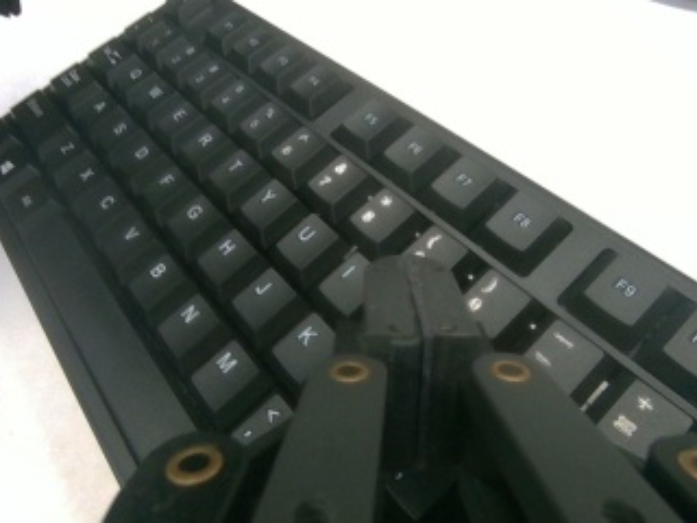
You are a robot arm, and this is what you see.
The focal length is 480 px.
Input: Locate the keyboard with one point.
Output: (227, 197)
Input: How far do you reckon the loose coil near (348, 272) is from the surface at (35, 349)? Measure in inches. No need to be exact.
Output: I don't see the loose coil anywhere in the frame.
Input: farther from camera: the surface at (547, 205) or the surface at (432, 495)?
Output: the surface at (547, 205)
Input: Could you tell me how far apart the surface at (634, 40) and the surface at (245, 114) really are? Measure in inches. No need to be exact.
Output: about 6 in
